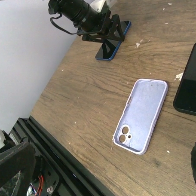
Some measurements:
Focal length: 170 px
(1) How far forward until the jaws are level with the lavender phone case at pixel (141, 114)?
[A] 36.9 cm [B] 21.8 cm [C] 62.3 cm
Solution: B
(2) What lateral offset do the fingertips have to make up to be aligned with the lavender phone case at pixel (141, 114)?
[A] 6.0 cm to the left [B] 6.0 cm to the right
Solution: B
